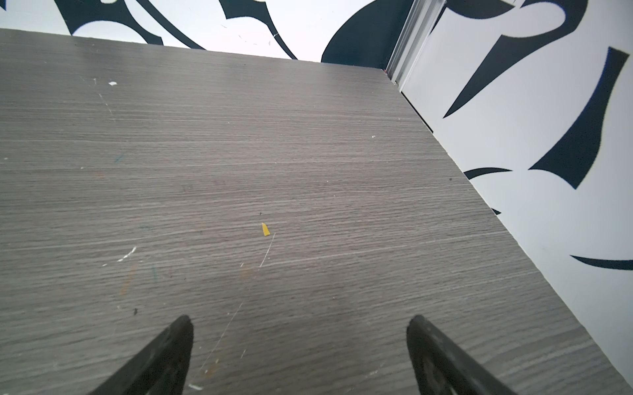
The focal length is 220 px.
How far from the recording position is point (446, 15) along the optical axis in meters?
0.358

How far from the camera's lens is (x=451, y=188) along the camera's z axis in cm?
25.2

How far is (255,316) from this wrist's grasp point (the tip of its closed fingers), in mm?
57

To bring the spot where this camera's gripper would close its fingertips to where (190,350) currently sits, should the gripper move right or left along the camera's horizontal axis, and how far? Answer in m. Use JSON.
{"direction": "left", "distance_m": 0.041}

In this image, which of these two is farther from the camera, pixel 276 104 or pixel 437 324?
pixel 276 104

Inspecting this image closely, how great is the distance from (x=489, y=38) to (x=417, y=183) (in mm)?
231

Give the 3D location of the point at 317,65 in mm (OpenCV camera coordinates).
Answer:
(28, -220, 387)

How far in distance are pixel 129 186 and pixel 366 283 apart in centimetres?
20.2

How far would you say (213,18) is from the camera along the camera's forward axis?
1.126 feet

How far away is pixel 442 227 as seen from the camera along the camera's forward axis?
0.214m

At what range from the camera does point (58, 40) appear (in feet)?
0.969

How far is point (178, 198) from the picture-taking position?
18.1cm

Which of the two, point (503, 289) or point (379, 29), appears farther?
point (379, 29)

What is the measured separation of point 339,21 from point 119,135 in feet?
1.212

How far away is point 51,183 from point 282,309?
199 mm

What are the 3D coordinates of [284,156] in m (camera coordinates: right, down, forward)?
(-0.019, -0.043, 0.236)

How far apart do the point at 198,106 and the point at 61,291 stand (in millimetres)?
203

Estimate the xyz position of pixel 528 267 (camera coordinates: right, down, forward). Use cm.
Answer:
(20.9, 5.8, 20.4)

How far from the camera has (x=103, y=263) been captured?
0.144m

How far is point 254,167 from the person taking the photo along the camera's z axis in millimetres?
218

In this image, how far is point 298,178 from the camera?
0.719 ft

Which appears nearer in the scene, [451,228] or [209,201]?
[209,201]

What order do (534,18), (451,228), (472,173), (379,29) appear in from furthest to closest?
1. (379,29)
2. (472,173)
3. (534,18)
4. (451,228)

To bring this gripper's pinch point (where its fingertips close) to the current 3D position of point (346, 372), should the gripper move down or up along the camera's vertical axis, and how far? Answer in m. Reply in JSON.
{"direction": "down", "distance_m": 0.045}

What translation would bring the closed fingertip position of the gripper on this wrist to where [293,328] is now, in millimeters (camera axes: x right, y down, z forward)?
(-4, 26, 46)

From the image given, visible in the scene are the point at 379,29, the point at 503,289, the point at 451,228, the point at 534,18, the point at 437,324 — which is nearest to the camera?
the point at 437,324

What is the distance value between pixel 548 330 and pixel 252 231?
0.239 metres
